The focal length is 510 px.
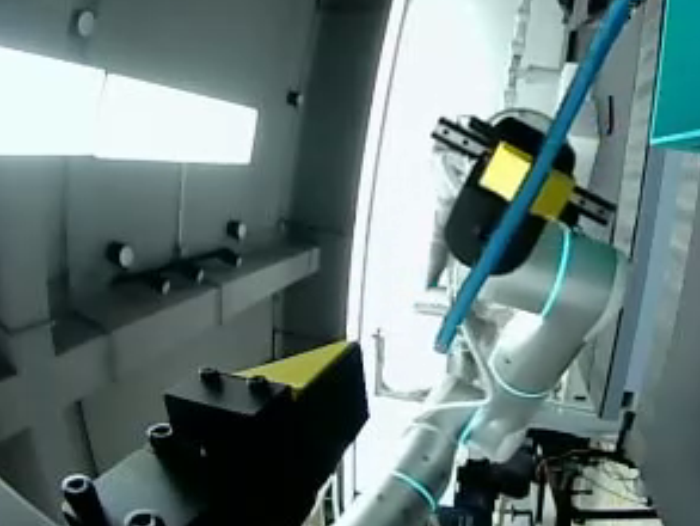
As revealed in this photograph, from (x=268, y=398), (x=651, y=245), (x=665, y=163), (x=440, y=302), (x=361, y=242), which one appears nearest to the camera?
(x=268, y=398)

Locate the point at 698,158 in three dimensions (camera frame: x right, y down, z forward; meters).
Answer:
(0.615, -0.175, 0.724)

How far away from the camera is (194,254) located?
12.836ft

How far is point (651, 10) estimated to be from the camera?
113.4cm

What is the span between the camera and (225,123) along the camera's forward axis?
2358 mm

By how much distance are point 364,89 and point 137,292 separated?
308.5cm

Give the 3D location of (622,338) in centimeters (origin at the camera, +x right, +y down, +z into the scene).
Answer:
(70.3, 22.4, 119.1)

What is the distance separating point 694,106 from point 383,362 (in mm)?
1932

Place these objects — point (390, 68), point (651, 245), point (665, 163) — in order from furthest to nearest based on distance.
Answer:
point (390, 68) → point (651, 245) → point (665, 163)

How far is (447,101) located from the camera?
464.3 centimetres

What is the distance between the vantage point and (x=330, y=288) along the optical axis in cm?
546.0

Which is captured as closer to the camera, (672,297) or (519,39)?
(672,297)

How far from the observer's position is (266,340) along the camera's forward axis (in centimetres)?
549.7

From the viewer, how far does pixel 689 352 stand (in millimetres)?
699

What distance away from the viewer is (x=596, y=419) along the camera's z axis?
2.040 metres

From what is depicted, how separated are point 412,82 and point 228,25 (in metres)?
2.022

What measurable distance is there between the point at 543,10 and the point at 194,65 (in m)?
3.256

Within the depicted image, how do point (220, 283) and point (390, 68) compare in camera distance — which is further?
point (390, 68)

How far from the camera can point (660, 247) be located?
1.067m

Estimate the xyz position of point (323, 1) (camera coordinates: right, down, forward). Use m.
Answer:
(-0.443, -2.677, 4.854)

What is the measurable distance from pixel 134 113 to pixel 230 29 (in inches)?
88.69

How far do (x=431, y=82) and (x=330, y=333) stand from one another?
2860 mm

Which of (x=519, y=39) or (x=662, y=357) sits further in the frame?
(x=519, y=39)
